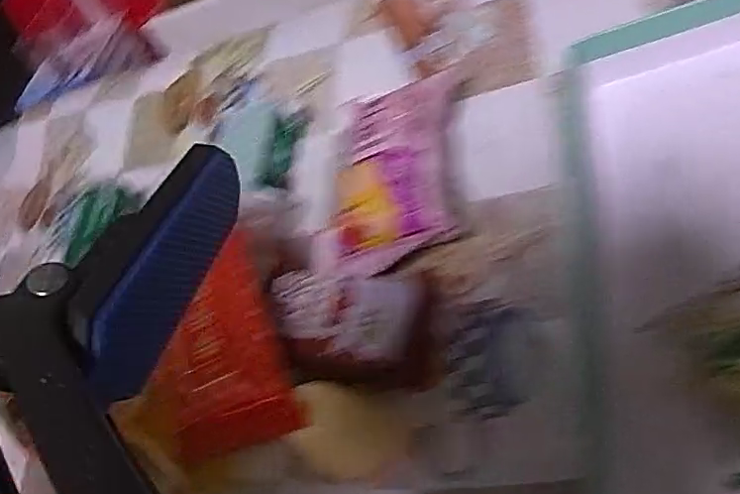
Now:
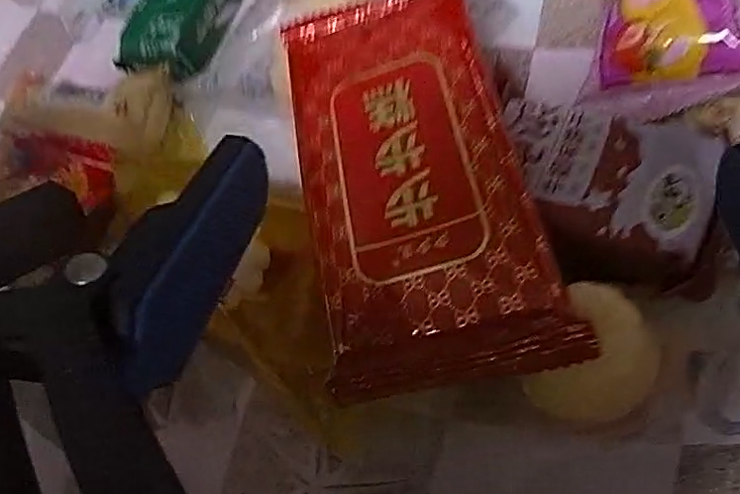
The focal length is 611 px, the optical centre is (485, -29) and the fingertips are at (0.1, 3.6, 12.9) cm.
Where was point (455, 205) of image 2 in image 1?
[229, 344]
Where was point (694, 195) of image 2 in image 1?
[388, 321]
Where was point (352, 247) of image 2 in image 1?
[182, 372]
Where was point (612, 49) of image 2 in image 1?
[341, 230]
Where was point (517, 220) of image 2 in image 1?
[258, 348]
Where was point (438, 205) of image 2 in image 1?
[220, 345]
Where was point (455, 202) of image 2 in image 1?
[229, 343]
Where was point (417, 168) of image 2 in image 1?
[211, 324]
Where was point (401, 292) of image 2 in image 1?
[205, 393]
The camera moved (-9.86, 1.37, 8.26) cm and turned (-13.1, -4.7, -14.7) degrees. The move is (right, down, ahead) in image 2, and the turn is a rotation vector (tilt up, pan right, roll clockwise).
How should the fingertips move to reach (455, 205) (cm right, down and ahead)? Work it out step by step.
Match in image 1: (229, 344)
Lens distortion: too large to triangulate
Depth by eye ~ 13.0 cm
Right of the camera ~ -0.7 cm
Down from the camera ~ 5.2 cm
Offset = (right, down, depth) - fingertips = (-0.7, 5.2, 13.0) - (0.1, 3.6, 12.9) = (-0.8, 1.6, 0.1) cm
Between the fingers? maybe
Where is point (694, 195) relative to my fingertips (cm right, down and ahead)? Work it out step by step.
Match in image 1: (388, 321)
Lens distortion: too large to triangulate
Depth by eye ~ 14.1 cm
Right of the camera ~ 5.3 cm
Down from the camera ~ 5.7 cm
Offset = (right, down, depth) - fingertips = (5.3, 5.7, 14.1) - (0.1, 3.6, 12.9) = (5.2, 2.1, 1.2) cm
Between the fingers? no
